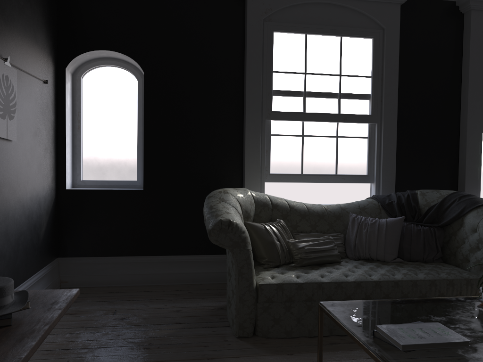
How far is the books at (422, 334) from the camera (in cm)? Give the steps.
Edges: (374, 330), (469, 341)
Physical span ~ 41.1 cm
Span in the image = sqrt((469 - 374)**2 + (341 - 330)**2) = 96 px
Focal length ~ 420 px
Distance from the camera = focal length * physical span / span in the image = 420 * 41.1 / 96 = 179.8 cm
